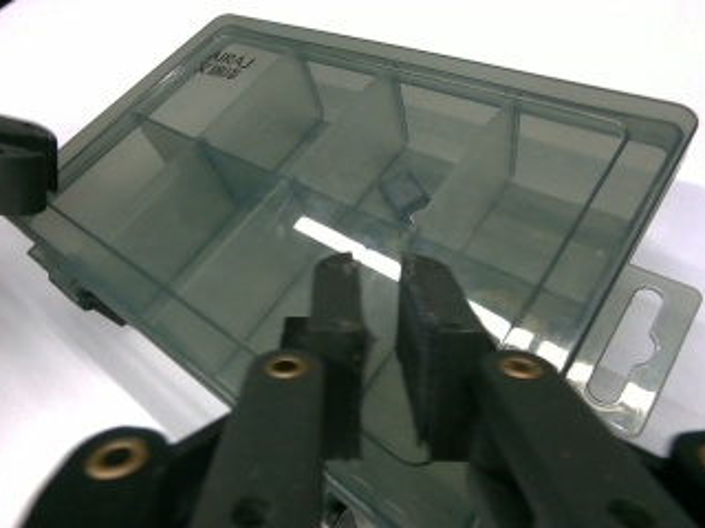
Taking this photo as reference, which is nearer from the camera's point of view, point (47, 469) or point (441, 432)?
point (441, 432)

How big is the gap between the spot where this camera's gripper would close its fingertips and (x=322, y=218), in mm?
56

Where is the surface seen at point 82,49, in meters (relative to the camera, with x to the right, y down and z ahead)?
(-0.197, -0.157, 0.339)

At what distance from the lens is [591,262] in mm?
116

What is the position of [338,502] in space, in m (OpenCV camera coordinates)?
(-0.003, 0.048, 0.096)

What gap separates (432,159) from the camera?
7.99 inches

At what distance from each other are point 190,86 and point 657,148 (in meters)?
0.186

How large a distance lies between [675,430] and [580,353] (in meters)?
0.047

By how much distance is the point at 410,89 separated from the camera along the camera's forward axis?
0.605 ft

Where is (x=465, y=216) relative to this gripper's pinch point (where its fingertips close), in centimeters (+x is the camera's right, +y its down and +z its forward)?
(3.4, -2.2, 5.2)

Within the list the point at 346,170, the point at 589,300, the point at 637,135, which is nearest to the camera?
the point at 589,300

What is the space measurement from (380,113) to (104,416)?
0.153 metres

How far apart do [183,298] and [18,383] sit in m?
0.101

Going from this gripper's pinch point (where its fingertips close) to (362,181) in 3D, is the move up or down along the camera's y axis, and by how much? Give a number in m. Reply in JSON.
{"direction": "up", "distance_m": 0.040}

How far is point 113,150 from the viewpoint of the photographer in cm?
19.9

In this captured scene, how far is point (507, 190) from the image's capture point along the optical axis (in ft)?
0.609

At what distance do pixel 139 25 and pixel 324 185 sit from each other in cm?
26.3

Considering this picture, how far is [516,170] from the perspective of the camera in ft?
0.604

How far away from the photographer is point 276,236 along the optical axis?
0.539 feet

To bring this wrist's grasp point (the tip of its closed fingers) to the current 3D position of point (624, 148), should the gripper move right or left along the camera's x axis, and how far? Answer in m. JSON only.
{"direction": "right", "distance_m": 0.072}

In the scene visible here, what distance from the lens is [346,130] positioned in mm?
175

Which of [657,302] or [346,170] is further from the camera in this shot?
[346,170]

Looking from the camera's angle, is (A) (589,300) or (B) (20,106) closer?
(A) (589,300)

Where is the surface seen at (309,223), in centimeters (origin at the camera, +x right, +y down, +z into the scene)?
(-1.5, -1.4, 17.0)

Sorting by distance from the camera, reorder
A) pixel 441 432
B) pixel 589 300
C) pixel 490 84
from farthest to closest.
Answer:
pixel 490 84, pixel 589 300, pixel 441 432

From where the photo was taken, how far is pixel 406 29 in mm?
262

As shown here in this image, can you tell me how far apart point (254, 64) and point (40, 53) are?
9.64 inches
